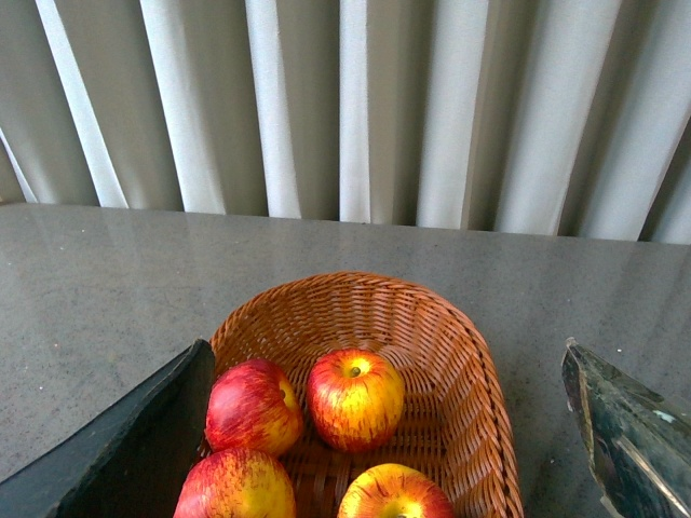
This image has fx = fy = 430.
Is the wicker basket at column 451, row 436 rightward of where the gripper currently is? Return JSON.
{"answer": true}
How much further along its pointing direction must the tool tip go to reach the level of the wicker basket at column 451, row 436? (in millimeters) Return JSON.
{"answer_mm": 138}
